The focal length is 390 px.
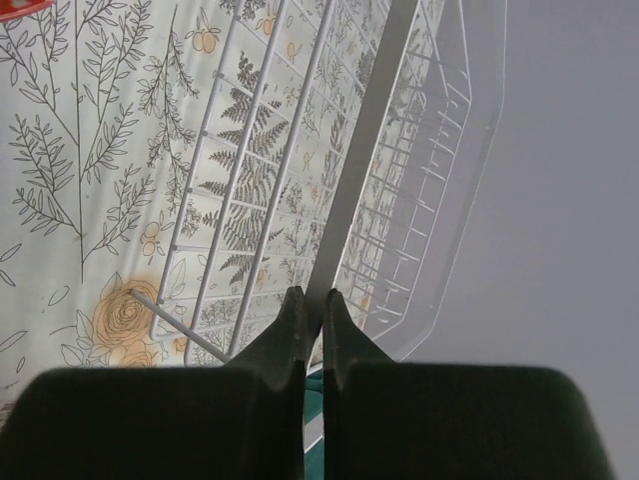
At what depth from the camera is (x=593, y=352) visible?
562 mm

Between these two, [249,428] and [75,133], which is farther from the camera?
[75,133]

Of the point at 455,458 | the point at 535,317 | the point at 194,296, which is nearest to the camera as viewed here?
the point at 455,458

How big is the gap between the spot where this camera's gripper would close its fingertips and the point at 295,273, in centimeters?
23.3

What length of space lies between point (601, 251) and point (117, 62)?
0.615 m

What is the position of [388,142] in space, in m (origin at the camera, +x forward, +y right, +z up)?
(0.504, 0.089, 0.131)

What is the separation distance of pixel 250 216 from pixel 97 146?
5.03 inches

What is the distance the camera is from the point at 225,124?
0.238m

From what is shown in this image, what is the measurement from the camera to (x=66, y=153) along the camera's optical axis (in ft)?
0.530

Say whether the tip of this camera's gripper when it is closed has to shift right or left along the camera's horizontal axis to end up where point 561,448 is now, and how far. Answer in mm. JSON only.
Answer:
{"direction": "right", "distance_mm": 20}

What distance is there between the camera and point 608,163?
1.714 feet

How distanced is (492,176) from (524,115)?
9.4cm

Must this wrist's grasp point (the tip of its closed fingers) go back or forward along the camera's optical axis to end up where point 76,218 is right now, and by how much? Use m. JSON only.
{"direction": "forward", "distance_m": 0.024}

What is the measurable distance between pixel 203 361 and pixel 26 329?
138 millimetres

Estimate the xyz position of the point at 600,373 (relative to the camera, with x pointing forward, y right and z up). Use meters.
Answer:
(0.561, 0.407, -0.187)

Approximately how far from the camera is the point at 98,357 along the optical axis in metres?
0.206

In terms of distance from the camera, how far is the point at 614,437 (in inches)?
22.17

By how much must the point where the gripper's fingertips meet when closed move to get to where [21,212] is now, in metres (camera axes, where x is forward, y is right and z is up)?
(0.004, -0.116, 0.032)

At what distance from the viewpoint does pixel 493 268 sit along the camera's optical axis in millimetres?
605

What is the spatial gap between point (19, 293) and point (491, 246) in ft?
1.930

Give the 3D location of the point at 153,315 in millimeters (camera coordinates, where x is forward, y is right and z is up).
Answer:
(232, -99, -42)

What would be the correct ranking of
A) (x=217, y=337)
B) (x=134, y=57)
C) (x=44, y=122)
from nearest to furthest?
(x=44, y=122)
(x=134, y=57)
(x=217, y=337)

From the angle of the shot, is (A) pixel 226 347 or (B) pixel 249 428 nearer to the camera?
(B) pixel 249 428

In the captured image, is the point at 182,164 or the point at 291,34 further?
the point at 291,34

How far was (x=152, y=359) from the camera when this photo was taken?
0.242 metres

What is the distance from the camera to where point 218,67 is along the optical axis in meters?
0.219

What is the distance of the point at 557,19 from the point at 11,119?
630 millimetres
